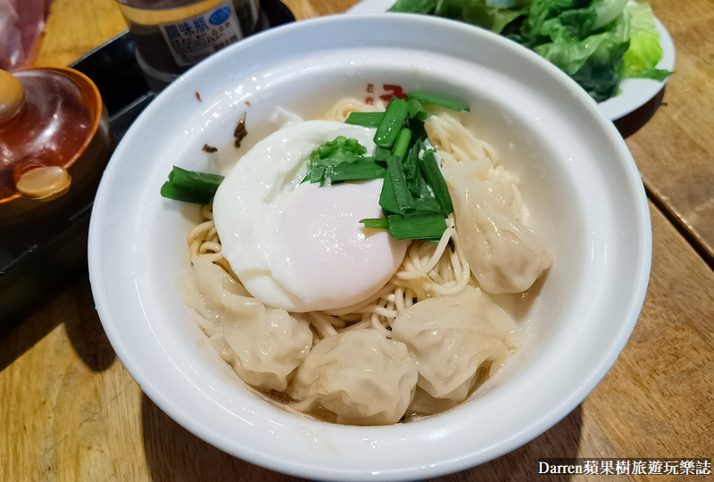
I'm checking: the chopped scallion at pixel (435, 180) further than 300mm from the camera? Write 1 for yes and 0 for no.
Answer:
0
I'm checking: the green chive at pixel (437, 101) further than 450mm from the camera? Write 1 for yes and 0 for no.
Answer:
0
I'm checking: the noodle soup further than 300mm from the camera? Write 1 for yes and 0 for no.
Answer:
0
I'm checking: the poached egg further than 360mm from the camera? Write 1 for yes and 0 for no.
Answer:
0
I'm checking: the spot at (712, 253) further than 400mm from the camera? Write 1 for yes and 0 for no.
Answer:
0
I'm checking: the spot at (628, 74) further than 100mm from the camera? Write 1 for yes and 0 for no.
Answer:
1
